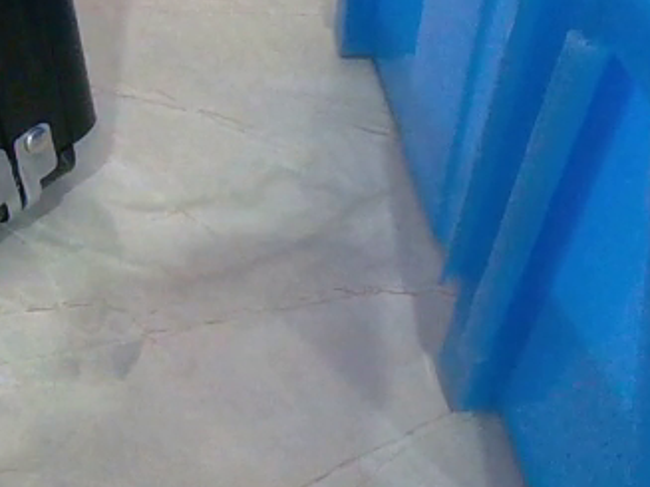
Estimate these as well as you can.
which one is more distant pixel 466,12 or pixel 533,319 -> Pixel 466,12.
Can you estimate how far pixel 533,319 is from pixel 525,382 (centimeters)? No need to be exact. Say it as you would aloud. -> Two centimetres.
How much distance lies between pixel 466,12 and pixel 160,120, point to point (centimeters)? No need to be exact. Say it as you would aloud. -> Eleven centimetres.
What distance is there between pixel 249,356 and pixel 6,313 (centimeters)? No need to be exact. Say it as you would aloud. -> Six centimetres.
